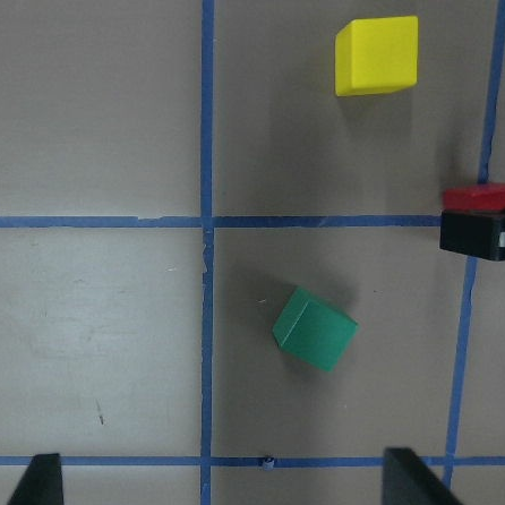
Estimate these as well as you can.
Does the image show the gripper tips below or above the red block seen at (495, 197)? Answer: Below
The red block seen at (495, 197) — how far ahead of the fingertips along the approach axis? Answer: 26.8 centimetres
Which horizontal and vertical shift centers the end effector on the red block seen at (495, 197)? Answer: Right 23.7 centimetres, then up 8.8 centimetres
